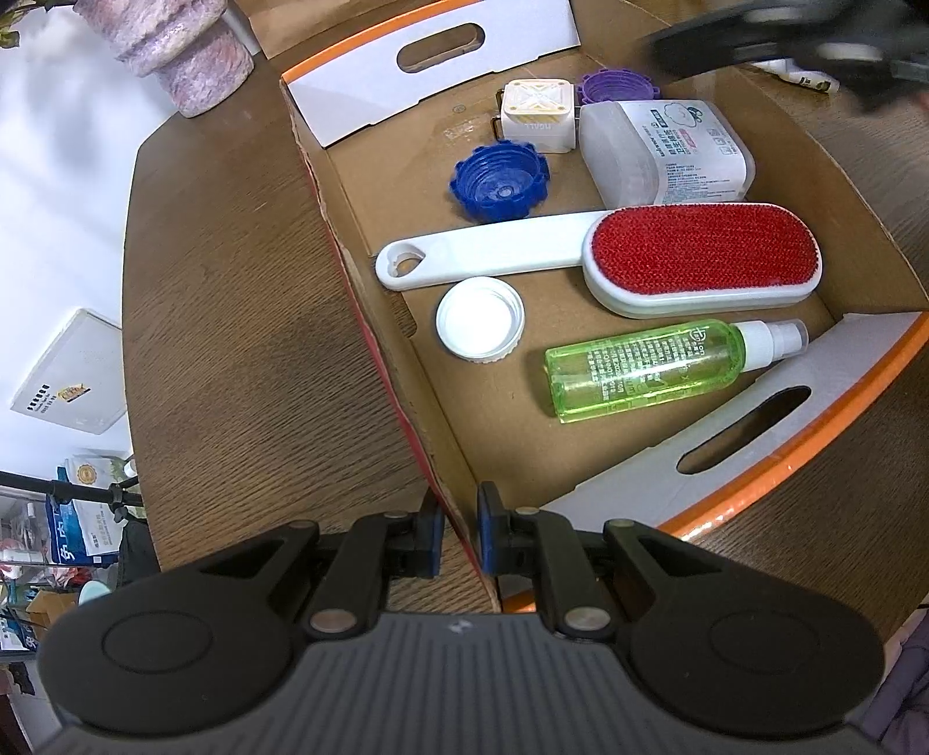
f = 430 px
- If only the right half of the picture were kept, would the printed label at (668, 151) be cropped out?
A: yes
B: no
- B
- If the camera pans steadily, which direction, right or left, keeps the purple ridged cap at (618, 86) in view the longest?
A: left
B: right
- B
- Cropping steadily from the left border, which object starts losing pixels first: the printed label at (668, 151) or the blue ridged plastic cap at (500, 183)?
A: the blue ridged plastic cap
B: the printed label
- A
